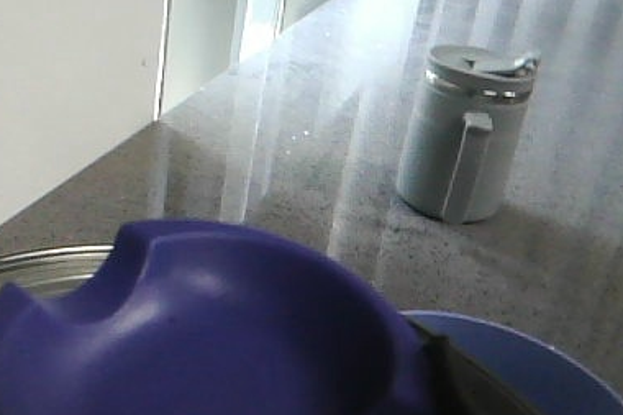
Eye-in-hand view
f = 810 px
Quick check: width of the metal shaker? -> roughly 0.080 metres
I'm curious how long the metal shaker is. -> roughly 0.140 metres
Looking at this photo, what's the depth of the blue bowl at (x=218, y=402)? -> roughly 0.106 metres
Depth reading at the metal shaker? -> roughly 0.610 metres
